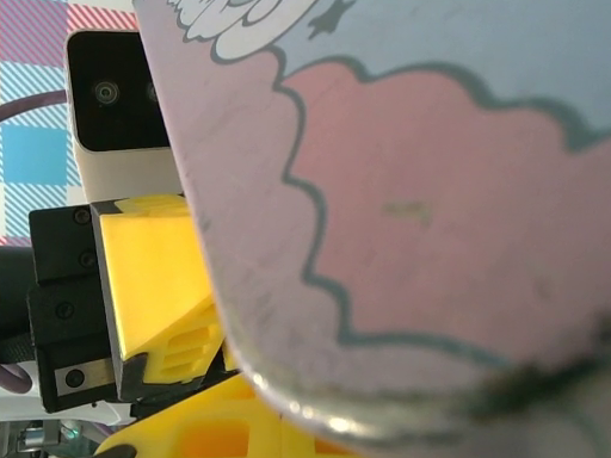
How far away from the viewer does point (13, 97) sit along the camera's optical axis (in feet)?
2.052

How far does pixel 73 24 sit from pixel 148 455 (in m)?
0.709

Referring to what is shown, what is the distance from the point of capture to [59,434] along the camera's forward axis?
3.030 feet

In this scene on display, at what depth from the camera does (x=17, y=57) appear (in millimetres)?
611

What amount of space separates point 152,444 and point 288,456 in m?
0.019

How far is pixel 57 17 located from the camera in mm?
610

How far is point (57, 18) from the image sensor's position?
2.003 feet

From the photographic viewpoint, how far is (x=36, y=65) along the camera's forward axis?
621 millimetres

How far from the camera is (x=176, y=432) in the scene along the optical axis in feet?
0.223

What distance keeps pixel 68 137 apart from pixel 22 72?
0.107 meters

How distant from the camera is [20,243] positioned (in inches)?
27.47

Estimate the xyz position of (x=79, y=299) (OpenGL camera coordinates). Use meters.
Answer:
(-0.095, -0.030, -0.191)

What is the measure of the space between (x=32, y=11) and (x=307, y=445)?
0.726m

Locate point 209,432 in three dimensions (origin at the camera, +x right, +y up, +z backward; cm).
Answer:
(-1.5, -3.1, -7.2)

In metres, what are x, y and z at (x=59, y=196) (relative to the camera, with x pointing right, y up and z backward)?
(-0.379, 0.050, -0.693)

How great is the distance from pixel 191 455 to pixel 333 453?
0.025 meters

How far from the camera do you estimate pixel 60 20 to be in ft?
2.009
